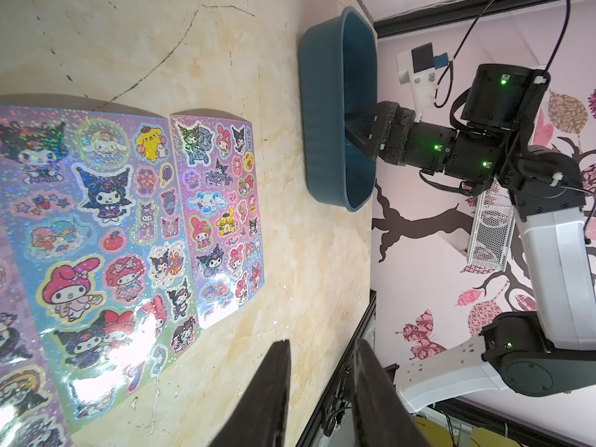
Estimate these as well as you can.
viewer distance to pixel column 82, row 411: 159 millimeters
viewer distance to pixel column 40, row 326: 138 millimeters
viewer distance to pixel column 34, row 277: 134 millimeters
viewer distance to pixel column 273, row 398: 75 millimeters
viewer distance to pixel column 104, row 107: 151 millimeters
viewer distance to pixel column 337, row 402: 530 millimeters
